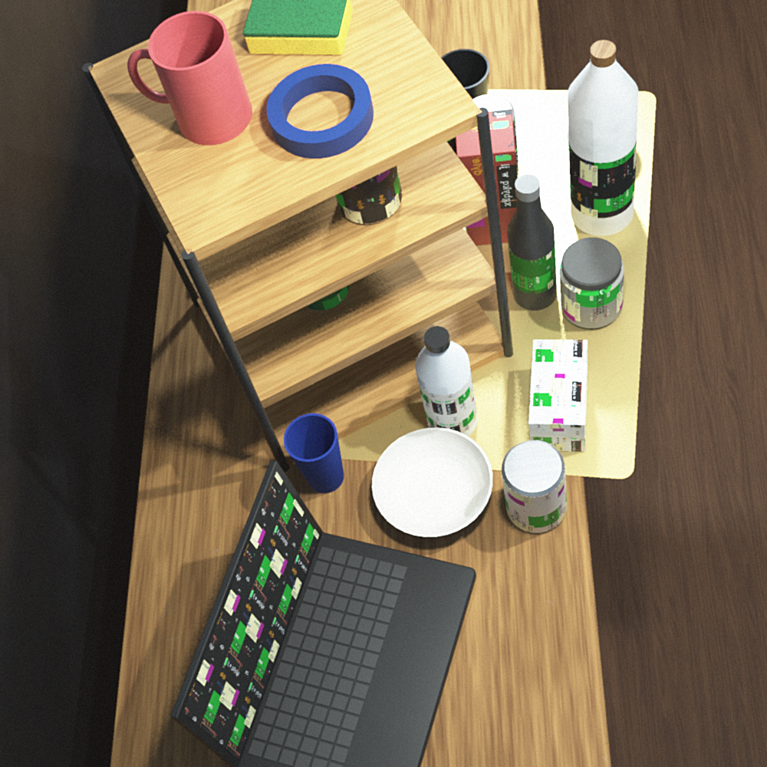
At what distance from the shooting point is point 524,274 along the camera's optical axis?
5.492ft

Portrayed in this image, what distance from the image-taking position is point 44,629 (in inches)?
62.09

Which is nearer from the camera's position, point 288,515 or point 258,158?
point 258,158

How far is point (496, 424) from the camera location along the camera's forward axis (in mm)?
1661

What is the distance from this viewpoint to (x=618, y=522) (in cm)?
236.3

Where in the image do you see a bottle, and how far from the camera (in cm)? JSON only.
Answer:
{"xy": [602, 143], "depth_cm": 162.6}

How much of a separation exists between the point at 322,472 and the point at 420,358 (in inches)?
7.36

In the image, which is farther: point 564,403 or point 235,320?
point 564,403

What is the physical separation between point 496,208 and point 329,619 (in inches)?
20.64

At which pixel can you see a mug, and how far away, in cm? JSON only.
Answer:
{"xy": [202, 87], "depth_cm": 127.5}

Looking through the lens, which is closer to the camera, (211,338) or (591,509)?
(211,338)

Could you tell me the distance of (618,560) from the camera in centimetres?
232.7

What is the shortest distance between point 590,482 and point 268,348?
1.020 meters

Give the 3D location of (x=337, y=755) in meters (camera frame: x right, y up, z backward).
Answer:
(-0.052, -0.420, -1.461)

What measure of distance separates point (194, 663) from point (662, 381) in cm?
139.9

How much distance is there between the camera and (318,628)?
5.056ft

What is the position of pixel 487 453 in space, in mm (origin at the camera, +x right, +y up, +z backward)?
(132, -89, -1642)

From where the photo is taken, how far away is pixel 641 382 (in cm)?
250.5

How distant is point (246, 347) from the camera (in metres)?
1.574
